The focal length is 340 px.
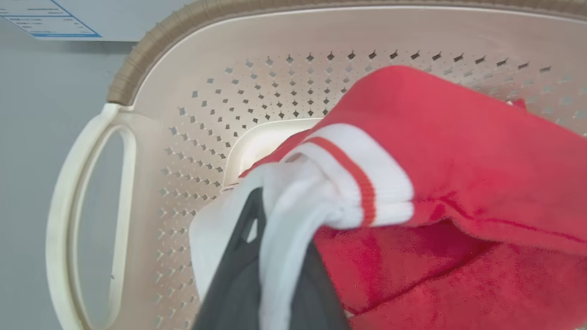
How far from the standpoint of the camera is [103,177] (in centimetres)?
26.1

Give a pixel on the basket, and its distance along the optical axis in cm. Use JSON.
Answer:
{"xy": [167, 32], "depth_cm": 15.5}

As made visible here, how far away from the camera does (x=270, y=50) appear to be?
193mm

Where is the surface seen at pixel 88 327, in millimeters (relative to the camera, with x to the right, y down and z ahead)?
(-83, 66, 130)

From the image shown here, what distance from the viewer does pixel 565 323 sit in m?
0.140

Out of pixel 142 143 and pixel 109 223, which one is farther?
pixel 109 223

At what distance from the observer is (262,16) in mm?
168

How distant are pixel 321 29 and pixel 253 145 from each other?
0.124 metres

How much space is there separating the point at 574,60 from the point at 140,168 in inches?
8.92

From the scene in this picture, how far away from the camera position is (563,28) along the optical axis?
0.526 feet

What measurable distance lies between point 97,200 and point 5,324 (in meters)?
0.131

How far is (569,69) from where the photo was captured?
0.177m

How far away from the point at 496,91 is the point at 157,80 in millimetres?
197

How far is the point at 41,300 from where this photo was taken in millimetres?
260

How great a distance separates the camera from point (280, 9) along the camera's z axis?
16.5 centimetres

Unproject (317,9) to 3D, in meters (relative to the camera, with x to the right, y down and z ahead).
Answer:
(0.012, -0.076, 0.166)

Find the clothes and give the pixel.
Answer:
(478, 190)

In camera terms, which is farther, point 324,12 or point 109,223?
point 109,223
